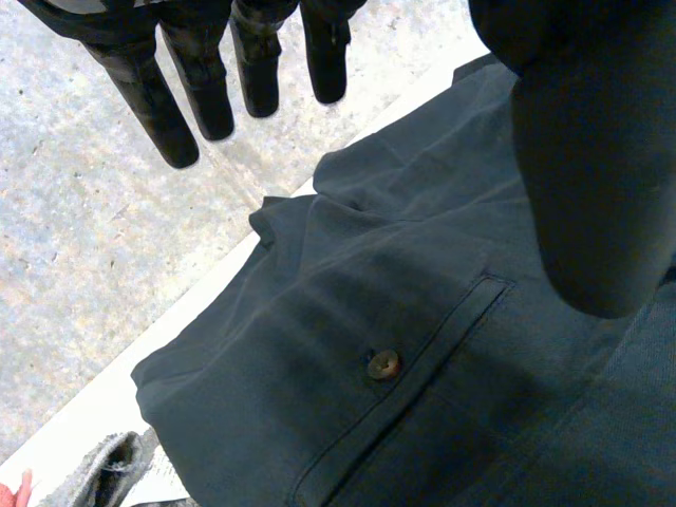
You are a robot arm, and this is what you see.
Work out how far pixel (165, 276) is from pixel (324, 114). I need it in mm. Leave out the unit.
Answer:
362
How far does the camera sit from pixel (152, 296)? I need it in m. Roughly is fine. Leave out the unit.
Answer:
0.58
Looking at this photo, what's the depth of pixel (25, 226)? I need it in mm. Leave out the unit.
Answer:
501
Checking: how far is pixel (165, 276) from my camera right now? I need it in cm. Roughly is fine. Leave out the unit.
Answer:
59
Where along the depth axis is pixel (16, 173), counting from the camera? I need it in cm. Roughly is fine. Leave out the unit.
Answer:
49
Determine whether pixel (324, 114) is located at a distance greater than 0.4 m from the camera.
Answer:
Yes.
